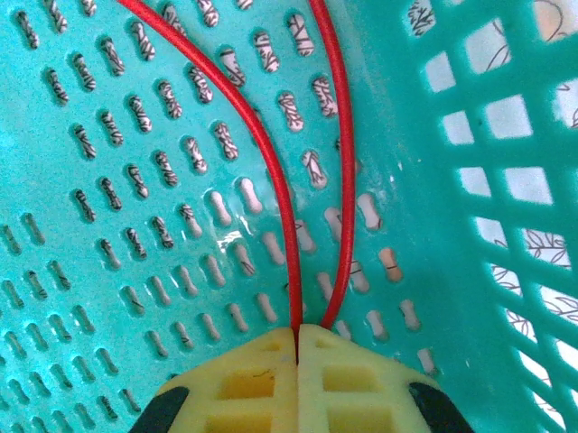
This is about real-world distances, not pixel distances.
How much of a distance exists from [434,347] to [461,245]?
0.100 ft

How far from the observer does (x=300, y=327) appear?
0.295 ft

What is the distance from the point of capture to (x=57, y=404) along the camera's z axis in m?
0.115

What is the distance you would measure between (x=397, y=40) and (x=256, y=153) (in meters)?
0.041

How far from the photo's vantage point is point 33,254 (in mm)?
104

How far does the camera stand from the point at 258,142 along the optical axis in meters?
0.087

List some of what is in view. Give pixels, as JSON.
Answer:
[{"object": "thin red cable", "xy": [275, 180]}]

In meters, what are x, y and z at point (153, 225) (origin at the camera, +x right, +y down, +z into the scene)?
(-0.038, 0.002, 0.098)

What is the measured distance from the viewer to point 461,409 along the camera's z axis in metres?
0.097

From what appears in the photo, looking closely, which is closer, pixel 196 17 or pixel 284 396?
pixel 284 396

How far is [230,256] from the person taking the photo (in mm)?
97

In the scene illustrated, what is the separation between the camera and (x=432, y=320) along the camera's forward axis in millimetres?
93

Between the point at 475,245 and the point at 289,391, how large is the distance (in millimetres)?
54

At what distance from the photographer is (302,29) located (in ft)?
0.269

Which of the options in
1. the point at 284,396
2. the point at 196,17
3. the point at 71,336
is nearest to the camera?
the point at 284,396

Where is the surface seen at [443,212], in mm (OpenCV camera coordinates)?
(37, -1, 84)

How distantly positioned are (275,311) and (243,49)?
0.069 metres

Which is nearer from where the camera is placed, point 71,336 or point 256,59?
point 256,59
